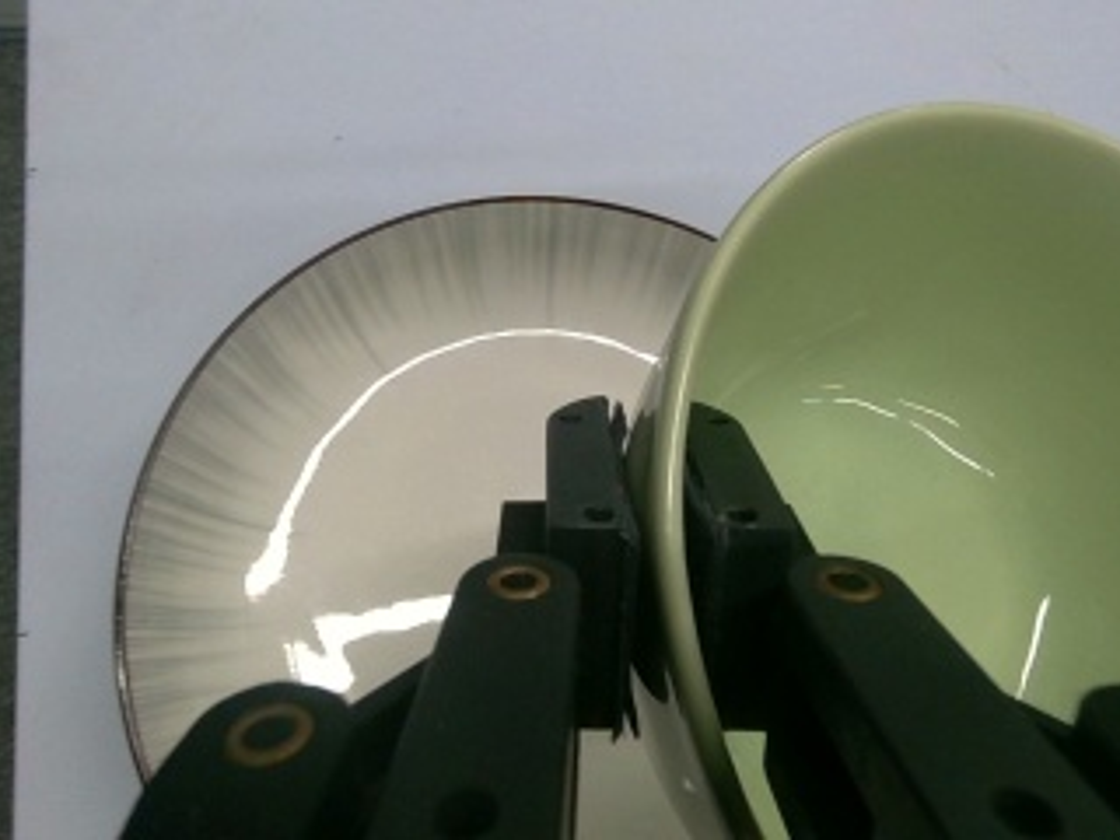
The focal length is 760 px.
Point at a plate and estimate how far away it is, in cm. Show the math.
Location: (351, 442)
Edge pixels: (129, 731), (564, 200)
Size in pixels = √((564 - 129)² + (731 - 200)²) = 686 px
Real size ≈ 14.7 cm
Distance = focal length × real size / size in pixels = 760 × 14.7 / 686 = 16.3 cm
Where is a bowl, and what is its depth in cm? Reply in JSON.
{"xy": [988, 323], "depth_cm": 12.1}
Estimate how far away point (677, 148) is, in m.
0.250
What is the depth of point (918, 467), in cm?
14.2
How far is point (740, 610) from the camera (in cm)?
7.4
